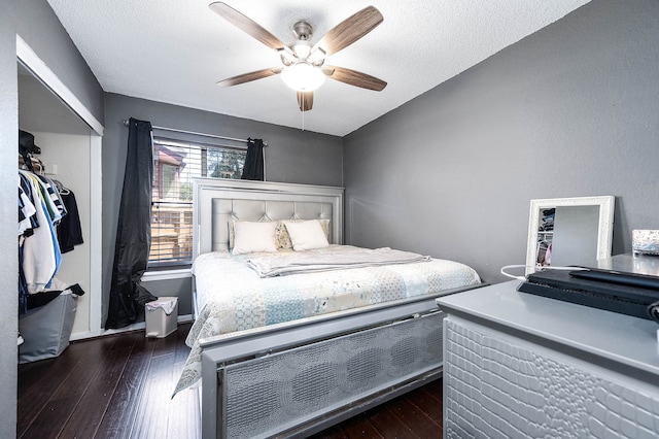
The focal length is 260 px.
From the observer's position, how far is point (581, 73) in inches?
63.2

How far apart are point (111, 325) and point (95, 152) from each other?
5.52ft

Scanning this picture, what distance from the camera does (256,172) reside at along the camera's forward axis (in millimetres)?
3297

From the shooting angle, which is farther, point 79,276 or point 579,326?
point 79,276

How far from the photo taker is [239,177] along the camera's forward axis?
3324 mm

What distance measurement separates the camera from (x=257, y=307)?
1264 mm

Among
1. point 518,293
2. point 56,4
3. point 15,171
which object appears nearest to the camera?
point 518,293

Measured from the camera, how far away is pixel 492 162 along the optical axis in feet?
6.81

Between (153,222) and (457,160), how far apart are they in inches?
126

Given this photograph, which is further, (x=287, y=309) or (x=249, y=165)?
(x=249, y=165)

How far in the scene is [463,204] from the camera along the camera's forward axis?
2.29 metres

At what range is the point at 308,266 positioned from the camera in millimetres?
1665

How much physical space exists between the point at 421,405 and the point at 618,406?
1456 mm

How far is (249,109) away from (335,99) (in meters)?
1.02

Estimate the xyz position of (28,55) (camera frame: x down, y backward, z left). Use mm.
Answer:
(-824, -1315, 1510)

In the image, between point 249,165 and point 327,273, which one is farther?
point 249,165

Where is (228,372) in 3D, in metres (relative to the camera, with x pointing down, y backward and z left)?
(0.65, -1.12, 0.43)

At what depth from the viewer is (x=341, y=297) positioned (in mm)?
1473

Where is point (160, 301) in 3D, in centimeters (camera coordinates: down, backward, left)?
(80, -258, 166)

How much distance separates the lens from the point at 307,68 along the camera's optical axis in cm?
168

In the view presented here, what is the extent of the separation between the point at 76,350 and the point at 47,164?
5.48 feet

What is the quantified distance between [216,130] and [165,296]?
1968 mm

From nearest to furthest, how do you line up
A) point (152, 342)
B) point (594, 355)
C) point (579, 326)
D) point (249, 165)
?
point (594, 355) < point (579, 326) < point (152, 342) < point (249, 165)
